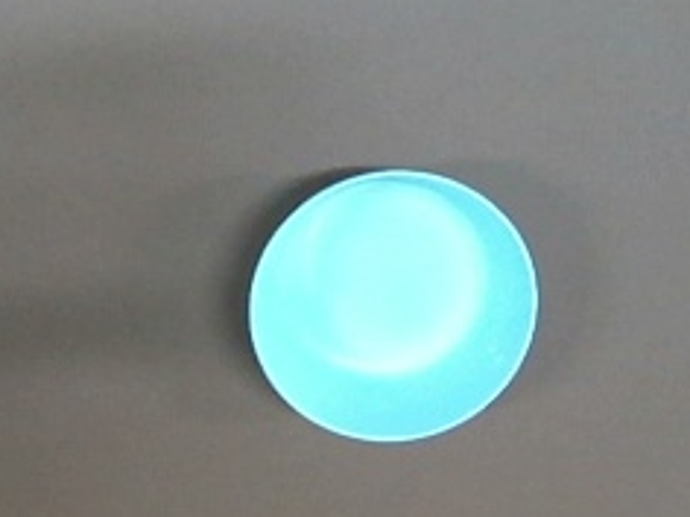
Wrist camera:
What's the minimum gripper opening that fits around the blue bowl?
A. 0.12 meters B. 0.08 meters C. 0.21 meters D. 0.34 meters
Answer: A
